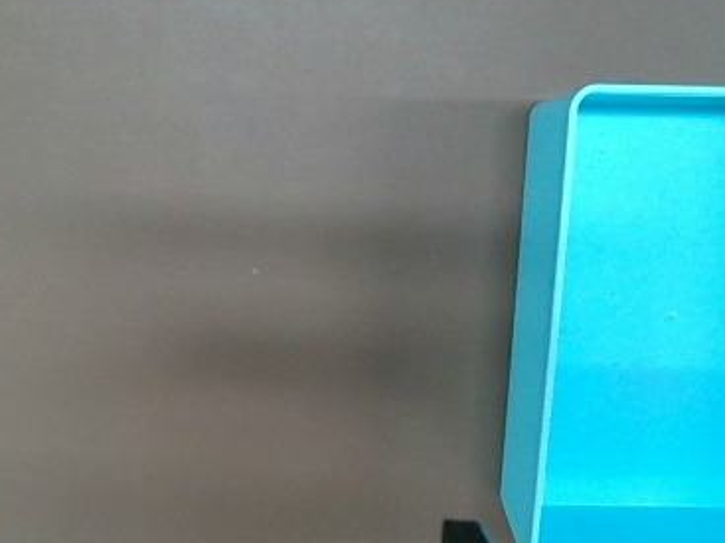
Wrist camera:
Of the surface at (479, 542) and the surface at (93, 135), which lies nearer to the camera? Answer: the surface at (479, 542)
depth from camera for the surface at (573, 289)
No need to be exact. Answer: ~57 centimeters
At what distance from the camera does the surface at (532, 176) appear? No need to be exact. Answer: ~53 centimeters
